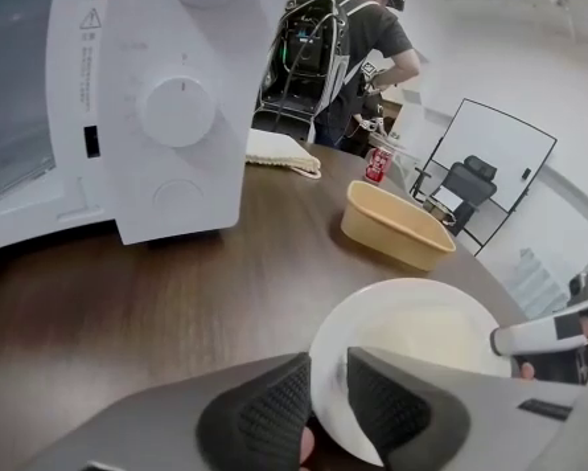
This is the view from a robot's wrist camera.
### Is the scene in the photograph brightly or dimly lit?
Brightly lit

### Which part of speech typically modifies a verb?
An adverb

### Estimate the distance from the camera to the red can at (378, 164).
18.4 in

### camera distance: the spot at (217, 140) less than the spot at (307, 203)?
yes

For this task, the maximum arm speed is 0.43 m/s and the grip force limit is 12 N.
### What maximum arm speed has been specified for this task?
The maximum arm speed specified is 0.43 m/s.

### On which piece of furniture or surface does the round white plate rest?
On the brown tabletop

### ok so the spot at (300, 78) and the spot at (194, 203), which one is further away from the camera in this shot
the spot at (300, 78)

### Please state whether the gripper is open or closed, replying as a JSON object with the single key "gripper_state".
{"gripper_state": "open"}

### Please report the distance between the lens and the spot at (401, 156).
90.0 in

